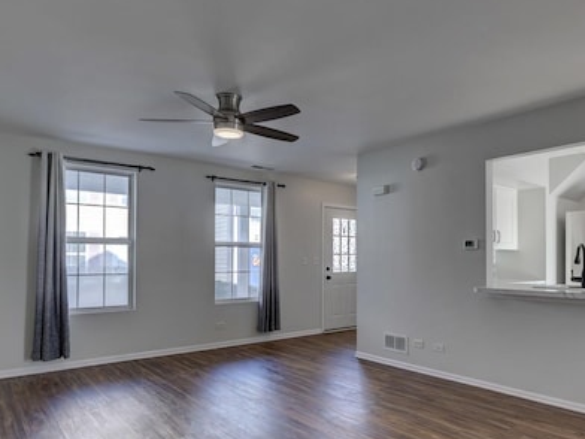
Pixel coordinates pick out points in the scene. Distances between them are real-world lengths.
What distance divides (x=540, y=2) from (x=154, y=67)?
2437 mm

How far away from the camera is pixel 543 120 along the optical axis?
12.3 ft

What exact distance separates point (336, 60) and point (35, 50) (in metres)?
1.93

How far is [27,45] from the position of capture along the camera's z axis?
119 inches

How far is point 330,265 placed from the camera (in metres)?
7.55

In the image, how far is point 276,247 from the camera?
6762 mm

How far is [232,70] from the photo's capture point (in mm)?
3226

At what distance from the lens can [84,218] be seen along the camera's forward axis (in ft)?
18.3

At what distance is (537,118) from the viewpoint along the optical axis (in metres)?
3.81

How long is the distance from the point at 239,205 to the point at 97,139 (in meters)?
2.14

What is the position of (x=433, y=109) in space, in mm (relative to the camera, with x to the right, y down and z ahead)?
(1280, -977, 3952)

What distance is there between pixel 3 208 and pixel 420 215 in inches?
178

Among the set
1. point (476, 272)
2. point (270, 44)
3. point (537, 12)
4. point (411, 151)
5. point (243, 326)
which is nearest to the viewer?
point (537, 12)

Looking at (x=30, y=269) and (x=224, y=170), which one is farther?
(x=224, y=170)

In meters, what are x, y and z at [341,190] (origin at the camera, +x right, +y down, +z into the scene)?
(0.88, -0.49, 7.80)

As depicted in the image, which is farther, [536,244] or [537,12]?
[536,244]

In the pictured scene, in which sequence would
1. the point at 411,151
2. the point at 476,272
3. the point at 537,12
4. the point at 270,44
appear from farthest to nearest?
the point at 411,151
the point at 476,272
the point at 270,44
the point at 537,12

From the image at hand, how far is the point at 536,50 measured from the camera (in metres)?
2.75

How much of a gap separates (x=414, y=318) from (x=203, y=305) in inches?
117

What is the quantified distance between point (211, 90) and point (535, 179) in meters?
4.12

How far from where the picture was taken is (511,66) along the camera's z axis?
300cm

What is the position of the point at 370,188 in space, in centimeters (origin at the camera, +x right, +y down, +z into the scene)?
(100, -37, 553)

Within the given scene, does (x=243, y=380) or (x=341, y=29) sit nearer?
(x=341, y=29)
